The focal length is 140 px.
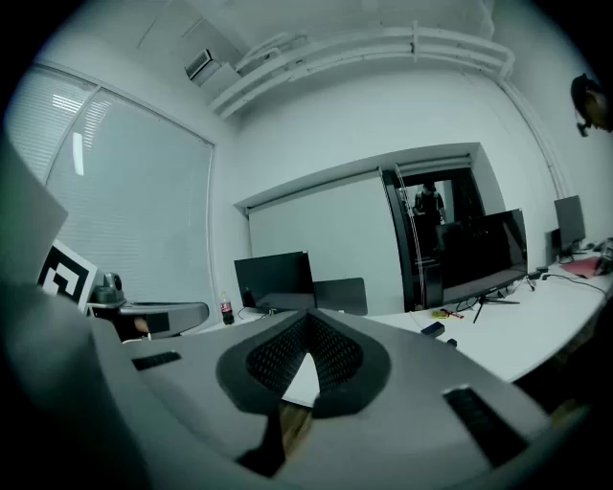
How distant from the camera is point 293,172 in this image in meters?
1.098

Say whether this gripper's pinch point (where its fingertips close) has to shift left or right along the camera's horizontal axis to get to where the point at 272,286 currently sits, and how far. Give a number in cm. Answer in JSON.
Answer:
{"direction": "left", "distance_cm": 22.9}

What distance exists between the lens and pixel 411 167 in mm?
911

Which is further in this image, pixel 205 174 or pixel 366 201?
pixel 205 174

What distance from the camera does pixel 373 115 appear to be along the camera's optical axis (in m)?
0.883

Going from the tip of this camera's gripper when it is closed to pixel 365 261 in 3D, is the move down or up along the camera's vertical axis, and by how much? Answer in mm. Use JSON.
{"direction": "down", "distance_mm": 96}

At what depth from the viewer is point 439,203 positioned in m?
0.910

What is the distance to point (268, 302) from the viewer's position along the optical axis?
36.25 inches

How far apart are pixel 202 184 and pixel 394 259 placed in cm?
170.2

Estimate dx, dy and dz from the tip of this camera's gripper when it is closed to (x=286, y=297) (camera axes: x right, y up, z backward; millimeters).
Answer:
(-131, -295, -749)

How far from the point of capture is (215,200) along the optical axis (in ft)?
3.871

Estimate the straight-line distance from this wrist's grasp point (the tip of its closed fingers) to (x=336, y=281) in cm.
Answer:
79.2

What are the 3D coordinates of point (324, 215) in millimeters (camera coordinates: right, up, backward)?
(119, 198, -1130)

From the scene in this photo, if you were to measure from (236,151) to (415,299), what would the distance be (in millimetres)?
2318

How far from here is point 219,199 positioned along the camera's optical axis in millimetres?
1228

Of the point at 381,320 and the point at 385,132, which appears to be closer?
the point at 381,320

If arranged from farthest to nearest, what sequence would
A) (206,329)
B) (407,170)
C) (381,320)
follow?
(407,170), (206,329), (381,320)

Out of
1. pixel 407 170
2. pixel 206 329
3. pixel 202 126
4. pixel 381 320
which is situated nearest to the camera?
pixel 381 320

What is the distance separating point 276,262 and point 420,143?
1270mm

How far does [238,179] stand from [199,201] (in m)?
0.472

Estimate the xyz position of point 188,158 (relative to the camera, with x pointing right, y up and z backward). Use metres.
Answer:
(-1.093, 0.747, -0.979)

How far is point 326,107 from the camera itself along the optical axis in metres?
1.053

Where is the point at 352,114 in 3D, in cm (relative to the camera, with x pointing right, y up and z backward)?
(36.2, 104.9, -94.9)

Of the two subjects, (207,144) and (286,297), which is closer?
(286,297)

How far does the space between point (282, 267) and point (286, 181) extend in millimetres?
691

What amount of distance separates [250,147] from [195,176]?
0.659 m

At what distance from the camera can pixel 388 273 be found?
36.52 inches
